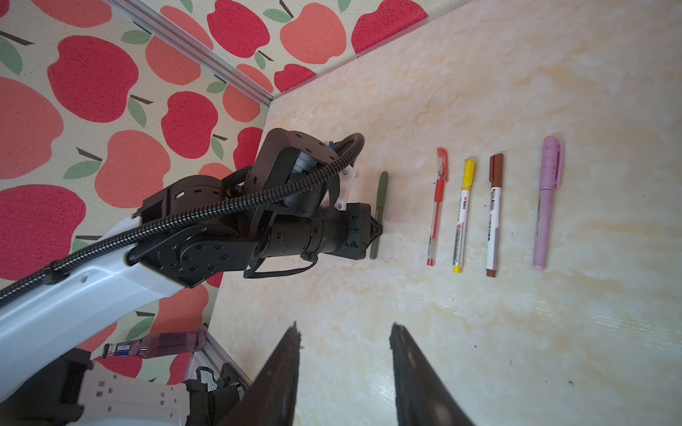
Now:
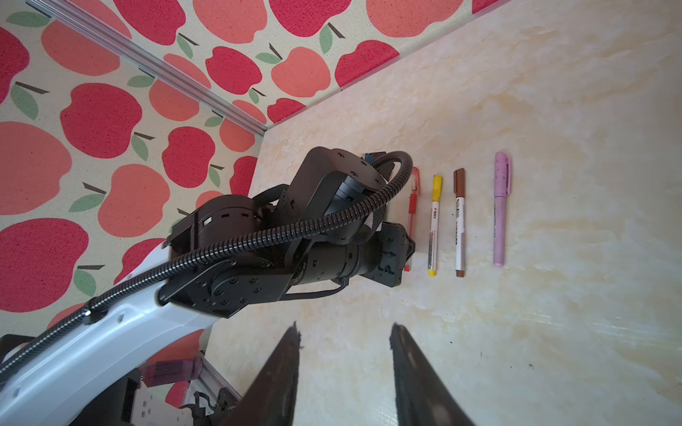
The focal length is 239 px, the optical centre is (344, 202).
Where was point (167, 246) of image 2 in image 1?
moved
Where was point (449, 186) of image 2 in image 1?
[484, 173]
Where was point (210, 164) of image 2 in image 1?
[212, 134]
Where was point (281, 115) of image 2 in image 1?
[289, 84]
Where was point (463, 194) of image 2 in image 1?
[499, 183]
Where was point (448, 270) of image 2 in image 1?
[476, 268]
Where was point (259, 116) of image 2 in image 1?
[265, 83]
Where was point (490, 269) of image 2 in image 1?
[527, 272]
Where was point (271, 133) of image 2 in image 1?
[277, 103]
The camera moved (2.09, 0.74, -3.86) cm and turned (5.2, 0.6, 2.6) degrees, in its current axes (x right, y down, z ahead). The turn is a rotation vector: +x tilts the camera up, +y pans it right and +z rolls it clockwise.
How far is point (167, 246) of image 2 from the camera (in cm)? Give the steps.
Match in image 1: it moved, so can't triangulate
Depth by eye ≈ 20.2 cm
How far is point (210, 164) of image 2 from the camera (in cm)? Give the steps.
Match in image 1: (212, 134)
Lens distortion: small
Corrected for the turn = (212, 134) rotated by (-5.2, -0.6, -2.6) degrees = (209, 163)
Disparity in x = 209 − 210 = -1 px, too small to triangulate
Depth by eye ≈ 80.0 cm
